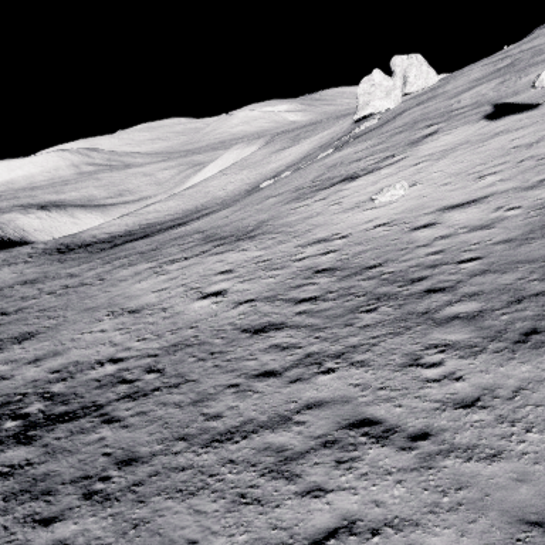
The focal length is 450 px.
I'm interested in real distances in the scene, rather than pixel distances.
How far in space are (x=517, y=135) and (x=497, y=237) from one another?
42.9 feet

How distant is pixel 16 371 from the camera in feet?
63.5

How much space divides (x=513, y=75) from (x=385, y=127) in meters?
11.9

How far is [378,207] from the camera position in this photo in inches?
959

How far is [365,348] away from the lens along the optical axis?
1212 cm

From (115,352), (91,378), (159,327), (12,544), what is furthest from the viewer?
(159,327)

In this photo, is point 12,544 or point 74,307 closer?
point 12,544

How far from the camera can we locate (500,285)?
42.1ft

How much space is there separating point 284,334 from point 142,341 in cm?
669

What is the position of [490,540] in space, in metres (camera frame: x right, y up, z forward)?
(3.14, -3.84, 5.91)

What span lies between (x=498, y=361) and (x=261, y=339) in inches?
293

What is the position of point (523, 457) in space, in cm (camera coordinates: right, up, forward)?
(425, -314, 712)

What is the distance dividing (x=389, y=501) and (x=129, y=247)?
137 feet

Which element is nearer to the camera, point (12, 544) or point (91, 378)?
point (12, 544)

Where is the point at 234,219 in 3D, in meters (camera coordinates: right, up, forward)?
(-2.84, 3.94, 36.68)

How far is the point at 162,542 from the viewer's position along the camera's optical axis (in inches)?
306

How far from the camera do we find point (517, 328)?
10.6m

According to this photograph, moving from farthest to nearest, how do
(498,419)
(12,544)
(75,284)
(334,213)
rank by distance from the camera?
(75,284)
(334,213)
(12,544)
(498,419)

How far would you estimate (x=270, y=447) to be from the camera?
943 centimetres

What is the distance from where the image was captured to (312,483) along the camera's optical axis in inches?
317

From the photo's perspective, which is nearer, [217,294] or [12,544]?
[12,544]

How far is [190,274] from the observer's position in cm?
2587

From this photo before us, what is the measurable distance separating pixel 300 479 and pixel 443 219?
14.4 m
